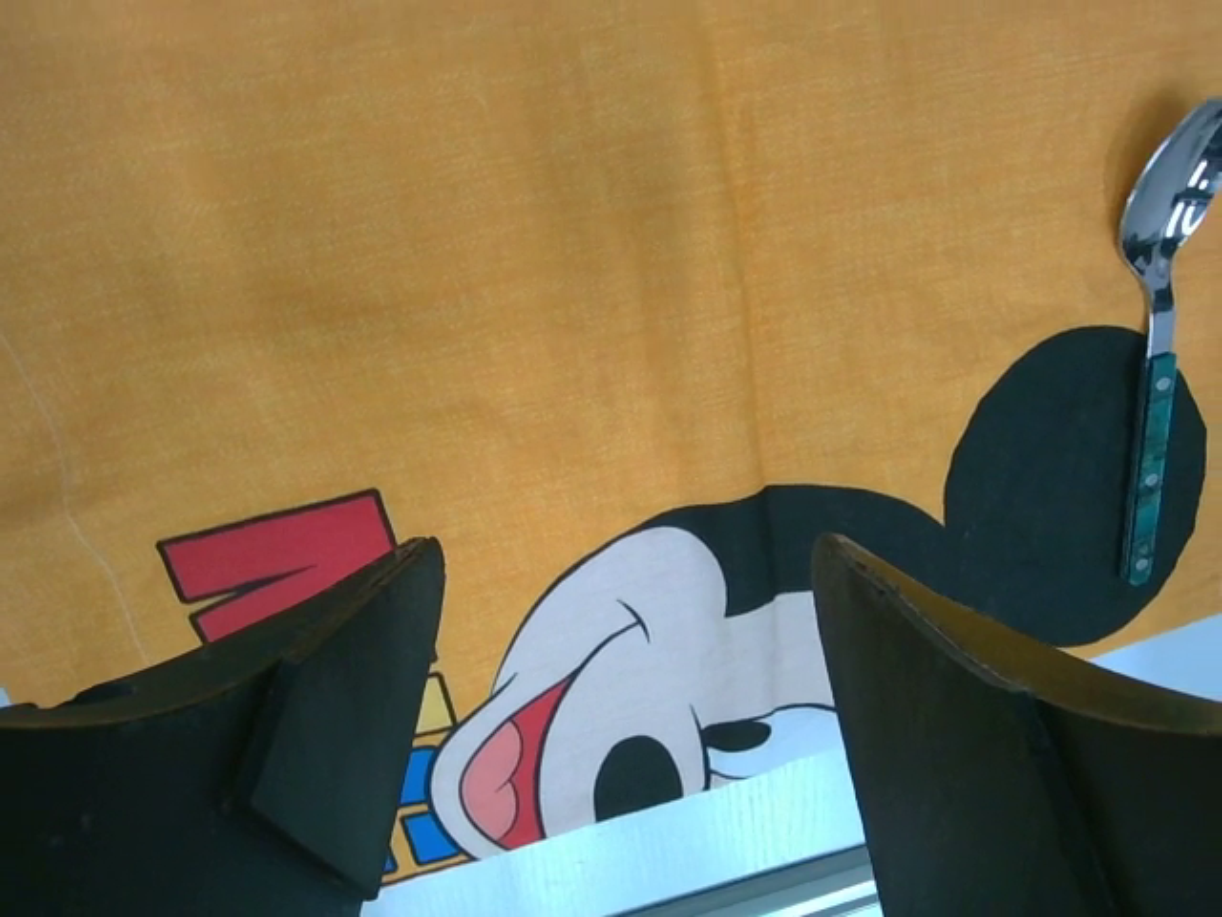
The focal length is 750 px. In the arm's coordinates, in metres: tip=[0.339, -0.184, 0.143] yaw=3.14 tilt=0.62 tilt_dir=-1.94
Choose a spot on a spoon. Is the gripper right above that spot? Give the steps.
Spoon: at (1177, 182)
Spot straight below the gripper: (542, 417)
Gap right in the image ≈ 0.234 m
Gap up in the image ≈ 0.078 m
Image right, in the arm's axes = (cos(yaw), sin(yaw)) = (cos(3.14), sin(3.14)) = (-1.000, 0.002)
Image up, in the arm's axes = (-sin(yaw), cos(yaw)) = (-0.002, -1.000)
Move = gap right * image right + gap up * image up = 0.234 * (-1.000, 0.002) + 0.078 * (-0.002, -1.000) = (-0.234, -0.078) m
Goal = tip + move = (0.339, -0.184) + (-0.234, -0.078) = (0.105, -0.262) m
Length of the move = sqrt((-0.234)^2 + (-0.078)^2) = 0.247 m
Lined up (within 0.02 m)? 0.247 >= 0.02, so no
